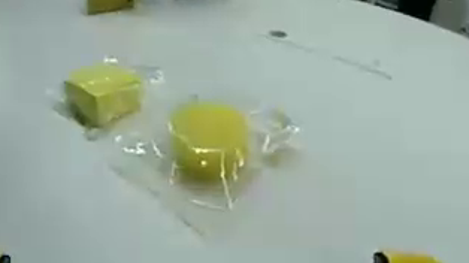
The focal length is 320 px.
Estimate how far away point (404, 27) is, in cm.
70.1
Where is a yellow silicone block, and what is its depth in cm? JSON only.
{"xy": [209, 132], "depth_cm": 28.3}
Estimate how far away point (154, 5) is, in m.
0.84
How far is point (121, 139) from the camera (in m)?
0.34
